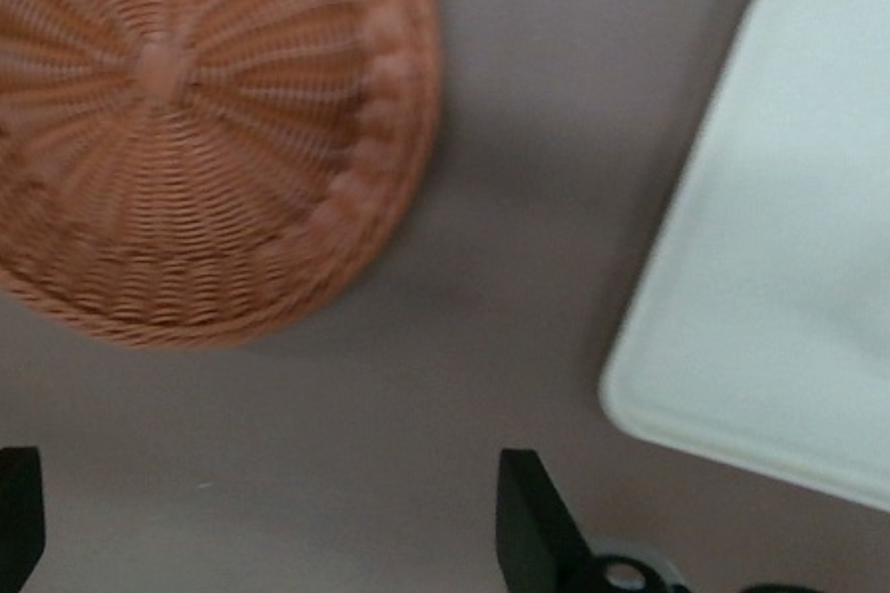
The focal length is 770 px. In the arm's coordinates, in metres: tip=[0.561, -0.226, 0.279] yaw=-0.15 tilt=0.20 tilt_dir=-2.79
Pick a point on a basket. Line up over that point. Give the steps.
Basket: at (154, 30)
Spot straight below the gripper: (388, 198)
Offset right in the picture ≈ -0.131 m
Offset up in the picture ≈ 0.079 m
Picture right, in the arm's axes = (cos(yaw), sin(yaw)) = (cos(-0.15), sin(-0.15)) = (0.989, -0.149)
Picture up, in the arm's axes = (-sin(yaw), cos(yaw)) = (0.149, 0.989)
Move = offset right × picture right + offset up × picture up = -0.131 × (0.989, -0.149) + 0.079 × (0.149, 0.989) = (-0.118, 0.098) m
New position = tip + move = (0.561, -0.226) + (-0.118, 0.098) = (0.443, -0.128) m
Length of the move = √((-0.118)² + 0.098²) = 0.153 m
Lined up before moving (within 0.02 m)? 0.153 ≥ 0.02, so no
